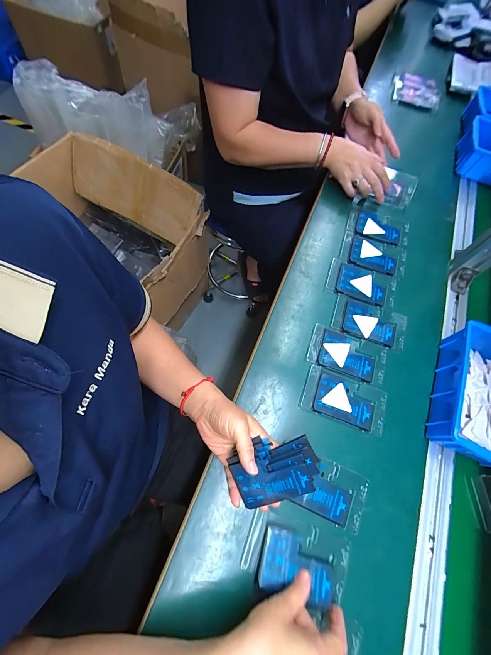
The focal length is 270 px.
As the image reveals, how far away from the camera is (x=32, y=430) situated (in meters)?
0.179

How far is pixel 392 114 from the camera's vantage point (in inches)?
30.67

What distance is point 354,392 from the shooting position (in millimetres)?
427

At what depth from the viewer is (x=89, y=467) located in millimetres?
239

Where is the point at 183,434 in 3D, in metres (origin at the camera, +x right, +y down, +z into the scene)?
(-0.115, 0.202, 0.496)

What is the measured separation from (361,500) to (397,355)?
0.230 meters

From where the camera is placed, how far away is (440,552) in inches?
13.82

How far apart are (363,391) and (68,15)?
94.98 inches

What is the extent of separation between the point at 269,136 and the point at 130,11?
99.4cm

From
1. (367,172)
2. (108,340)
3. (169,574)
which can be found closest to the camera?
(108,340)

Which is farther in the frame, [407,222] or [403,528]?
[407,222]

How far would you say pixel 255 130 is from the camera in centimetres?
59.7

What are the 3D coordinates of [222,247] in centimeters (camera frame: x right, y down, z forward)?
(-10.7, -35.5, 129.3)

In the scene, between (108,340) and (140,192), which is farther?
(140,192)

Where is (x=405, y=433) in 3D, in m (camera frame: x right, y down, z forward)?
(0.241, 0.163, 0.407)

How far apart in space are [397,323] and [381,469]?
0.243 m

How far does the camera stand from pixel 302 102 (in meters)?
0.668

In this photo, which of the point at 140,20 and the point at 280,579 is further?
the point at 140,20

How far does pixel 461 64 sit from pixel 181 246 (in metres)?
0.902

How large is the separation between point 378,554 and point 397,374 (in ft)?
0.820

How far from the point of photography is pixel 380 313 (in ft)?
1.617

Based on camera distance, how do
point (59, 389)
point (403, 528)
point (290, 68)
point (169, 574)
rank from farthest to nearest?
1. point (290, 68)
2. point (403, 528)
3. point (169, 574)
4. point (59, 389)

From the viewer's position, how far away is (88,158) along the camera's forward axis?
36.72 inches
